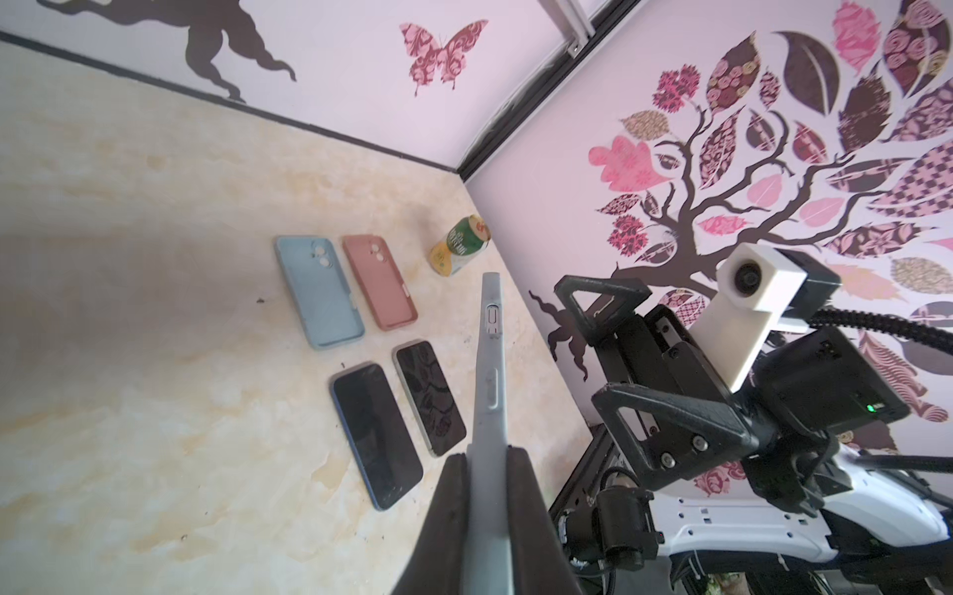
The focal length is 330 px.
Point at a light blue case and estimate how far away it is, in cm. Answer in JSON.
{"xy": [309, 261], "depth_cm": 44.8}
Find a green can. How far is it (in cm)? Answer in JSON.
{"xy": [468, 238], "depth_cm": 58.1}
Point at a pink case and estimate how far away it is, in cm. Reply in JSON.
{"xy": [365, 249], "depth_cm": 53.2}
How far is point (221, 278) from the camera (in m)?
0.363
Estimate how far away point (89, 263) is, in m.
0.291
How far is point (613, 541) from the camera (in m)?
0.448
